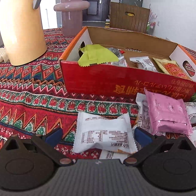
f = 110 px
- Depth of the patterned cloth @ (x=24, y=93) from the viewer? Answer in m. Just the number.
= 0.196
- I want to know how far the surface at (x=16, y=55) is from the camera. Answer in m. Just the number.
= 0.247
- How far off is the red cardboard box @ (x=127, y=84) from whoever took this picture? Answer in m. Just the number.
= 0.175
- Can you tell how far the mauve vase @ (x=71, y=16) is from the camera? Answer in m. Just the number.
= 0.355
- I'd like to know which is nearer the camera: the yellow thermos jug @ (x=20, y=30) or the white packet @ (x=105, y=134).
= white packet
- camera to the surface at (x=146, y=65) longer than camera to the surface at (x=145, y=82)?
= Yes.
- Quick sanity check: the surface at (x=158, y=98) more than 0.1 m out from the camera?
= Yes.
